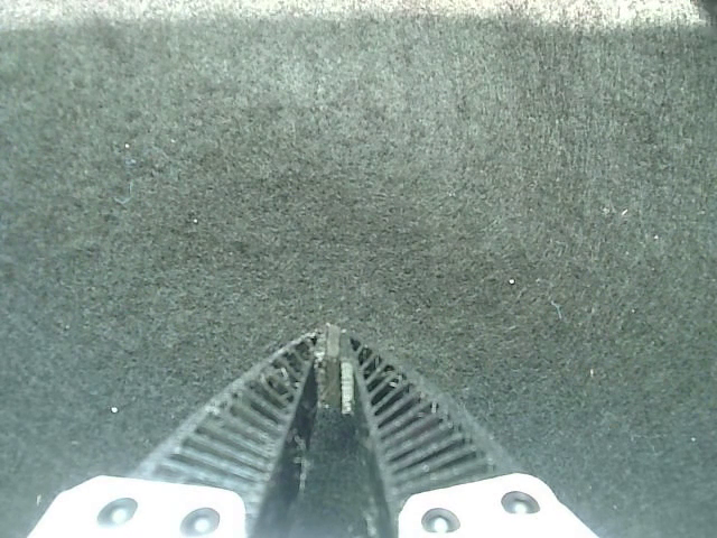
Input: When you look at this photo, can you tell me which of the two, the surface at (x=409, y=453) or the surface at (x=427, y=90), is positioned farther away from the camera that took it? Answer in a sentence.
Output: Measured from the camera, the farther of the surface at (x=409, y=453) and the surface at (x=427, y=90) is the surface at (x=427, y=90).
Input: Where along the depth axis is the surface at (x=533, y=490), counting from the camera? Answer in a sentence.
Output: The surface at (x=533, y=490) is at a depth of 8.2 cm.
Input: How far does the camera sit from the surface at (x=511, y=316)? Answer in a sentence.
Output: The estimated depth of the surface at (x=511, y=316) from the camera is 15.0 cm.
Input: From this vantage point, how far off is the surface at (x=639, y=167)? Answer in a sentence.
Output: As far as I can tell, the surface at (x=639, y=167) is 15.7 cm from the camera.
